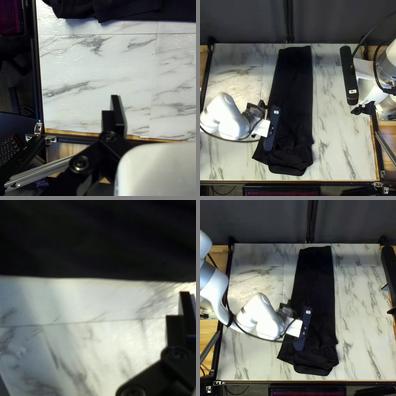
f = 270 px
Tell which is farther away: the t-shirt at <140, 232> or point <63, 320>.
Point <63, 320>
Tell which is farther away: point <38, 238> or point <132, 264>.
Point <38, 238>
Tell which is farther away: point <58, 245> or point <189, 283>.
Point <58, 245>
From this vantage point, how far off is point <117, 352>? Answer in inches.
14.2 inches
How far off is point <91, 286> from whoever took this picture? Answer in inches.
13.6 inches
